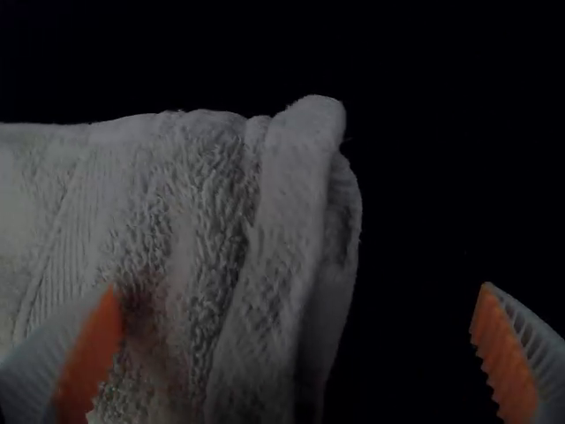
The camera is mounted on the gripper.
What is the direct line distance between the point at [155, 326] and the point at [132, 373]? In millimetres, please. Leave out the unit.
16
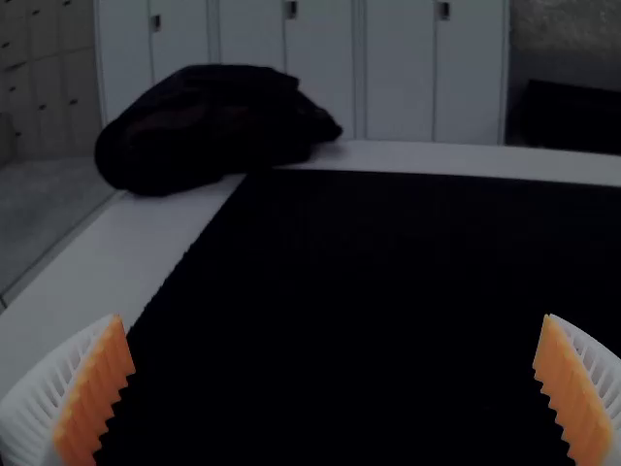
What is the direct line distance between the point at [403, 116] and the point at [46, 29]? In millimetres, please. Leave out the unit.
2689
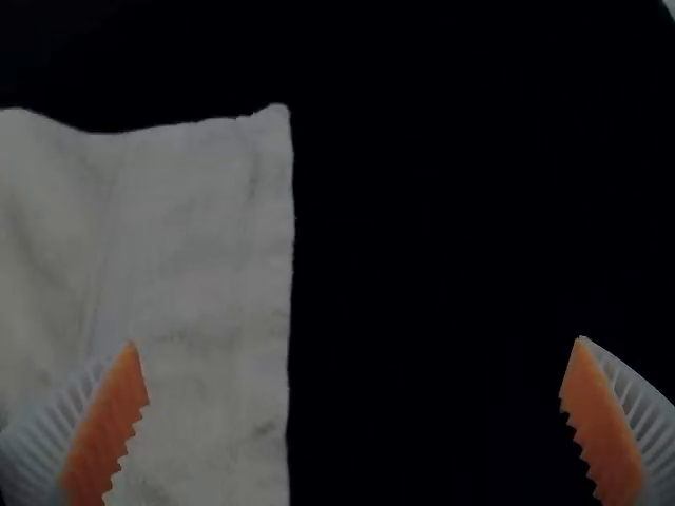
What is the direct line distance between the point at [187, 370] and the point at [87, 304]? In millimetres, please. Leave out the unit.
60
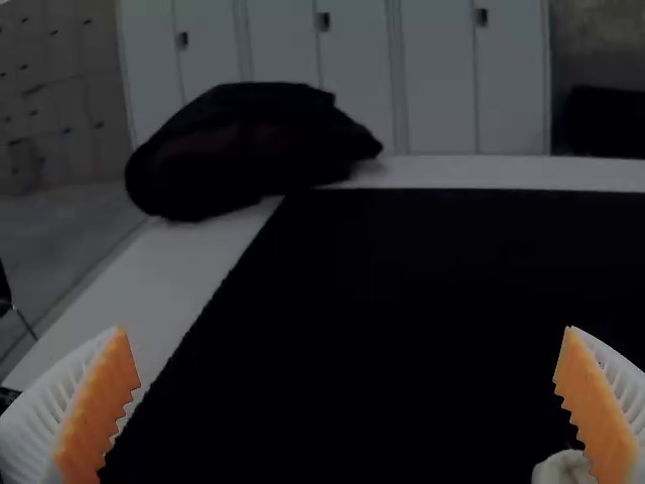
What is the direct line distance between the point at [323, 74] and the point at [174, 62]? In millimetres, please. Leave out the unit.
983
